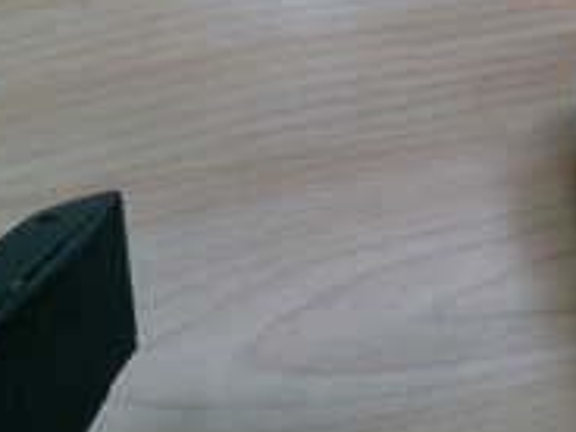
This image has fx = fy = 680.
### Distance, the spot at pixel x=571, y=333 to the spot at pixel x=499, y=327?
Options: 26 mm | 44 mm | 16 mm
16 mm

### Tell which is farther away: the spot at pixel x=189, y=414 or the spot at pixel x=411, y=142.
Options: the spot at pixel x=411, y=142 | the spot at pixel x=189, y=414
the spot at pixel x=411, y=142

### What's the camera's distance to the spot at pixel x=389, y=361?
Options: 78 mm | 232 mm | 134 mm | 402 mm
134 mm

